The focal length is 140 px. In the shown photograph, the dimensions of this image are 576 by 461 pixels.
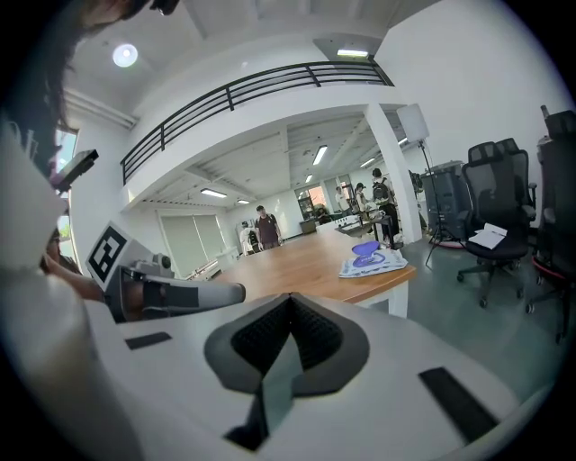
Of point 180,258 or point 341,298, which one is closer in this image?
point 341,298

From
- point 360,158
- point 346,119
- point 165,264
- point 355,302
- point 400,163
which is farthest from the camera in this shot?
point 360,158

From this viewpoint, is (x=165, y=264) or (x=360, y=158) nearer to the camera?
(x=165, y=264)

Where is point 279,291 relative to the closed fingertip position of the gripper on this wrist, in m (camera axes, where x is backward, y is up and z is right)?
(-0.398, -0.200, -0.029)

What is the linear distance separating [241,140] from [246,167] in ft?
5.095

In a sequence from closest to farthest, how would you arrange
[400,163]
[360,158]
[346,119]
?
[400,163] → [346,119] → [360,158]

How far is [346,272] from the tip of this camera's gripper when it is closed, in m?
0.420

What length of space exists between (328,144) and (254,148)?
7.137 feet

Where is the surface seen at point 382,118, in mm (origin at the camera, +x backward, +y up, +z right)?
(-1573, 1755, 1521)

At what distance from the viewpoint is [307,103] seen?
1.603 meters

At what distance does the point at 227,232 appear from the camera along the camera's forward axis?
549.9 cm

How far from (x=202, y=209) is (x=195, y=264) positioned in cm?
223.1

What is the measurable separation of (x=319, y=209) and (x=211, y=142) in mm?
4159

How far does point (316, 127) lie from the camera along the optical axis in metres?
2.497

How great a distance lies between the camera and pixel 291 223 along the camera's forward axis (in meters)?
5.481

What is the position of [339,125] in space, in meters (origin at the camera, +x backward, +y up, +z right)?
(-2.571, 2.319, 1.167)

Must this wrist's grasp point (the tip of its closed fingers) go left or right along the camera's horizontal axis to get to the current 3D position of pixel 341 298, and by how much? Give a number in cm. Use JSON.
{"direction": "right", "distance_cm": 15.8}

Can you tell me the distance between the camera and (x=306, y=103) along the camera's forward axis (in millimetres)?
1603

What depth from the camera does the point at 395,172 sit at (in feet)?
5.674

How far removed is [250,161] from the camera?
319.8cm

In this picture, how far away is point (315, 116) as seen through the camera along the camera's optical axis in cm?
177.0

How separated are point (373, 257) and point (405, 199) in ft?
6.805

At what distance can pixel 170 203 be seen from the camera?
379.4 cm

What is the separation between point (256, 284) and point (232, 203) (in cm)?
537.6

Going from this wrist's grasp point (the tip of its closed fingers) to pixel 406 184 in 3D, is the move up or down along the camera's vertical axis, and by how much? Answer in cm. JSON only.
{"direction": "up", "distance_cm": 71.9}

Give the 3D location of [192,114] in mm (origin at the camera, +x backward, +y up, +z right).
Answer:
(-1829, 2164, -1855)

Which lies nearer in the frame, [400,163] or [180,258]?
[400,163]
